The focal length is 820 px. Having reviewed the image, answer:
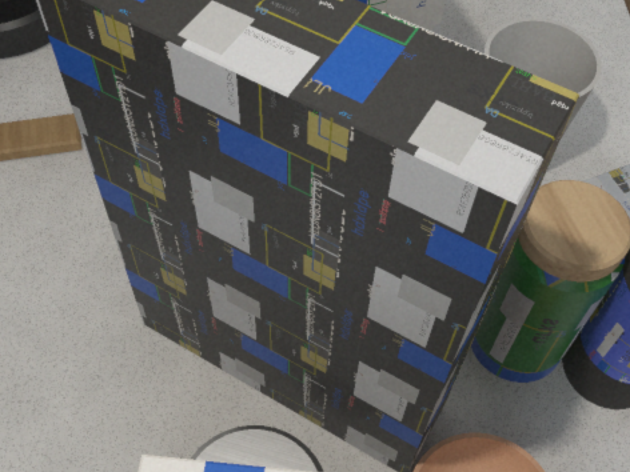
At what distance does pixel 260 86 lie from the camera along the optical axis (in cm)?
27.5

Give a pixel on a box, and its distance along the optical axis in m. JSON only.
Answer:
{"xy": [296, 172], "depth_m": 0.303}

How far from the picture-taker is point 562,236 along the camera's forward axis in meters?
0.413

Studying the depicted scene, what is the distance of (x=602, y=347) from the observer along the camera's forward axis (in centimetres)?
47.2

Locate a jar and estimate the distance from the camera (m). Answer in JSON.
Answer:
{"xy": [553, 279], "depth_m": 0.418}

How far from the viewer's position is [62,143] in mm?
605

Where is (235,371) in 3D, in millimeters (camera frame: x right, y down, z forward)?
(-50, 85, 509)

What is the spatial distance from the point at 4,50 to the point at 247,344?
35.3 centimetres

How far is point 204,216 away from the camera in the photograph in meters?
0.371

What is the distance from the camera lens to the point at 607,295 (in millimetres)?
455

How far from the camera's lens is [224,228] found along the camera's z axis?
1.212 feet

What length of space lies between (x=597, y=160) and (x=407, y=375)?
0.322 m

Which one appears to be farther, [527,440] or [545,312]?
[527,440]

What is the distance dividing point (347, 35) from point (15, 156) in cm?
39.4

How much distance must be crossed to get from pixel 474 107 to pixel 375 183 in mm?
42

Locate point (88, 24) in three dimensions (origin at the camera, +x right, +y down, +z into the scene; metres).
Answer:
(-0.084, -0.078, 0.304)

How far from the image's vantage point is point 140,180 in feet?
1.242
